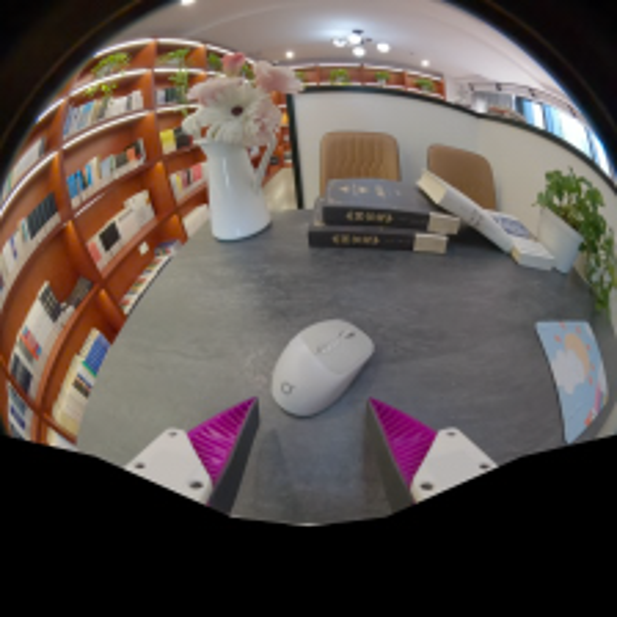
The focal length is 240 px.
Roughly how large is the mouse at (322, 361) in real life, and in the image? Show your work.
Actual span ≈ 9.9 cm
Opposite edges: (280, 404), (356, 328)
Apparent span = sqrt((356 - 280)^2 + (404 - 328)^2) = 107 px
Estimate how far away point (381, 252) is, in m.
0.370
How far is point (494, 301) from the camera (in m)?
0.272
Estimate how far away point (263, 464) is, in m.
0.168
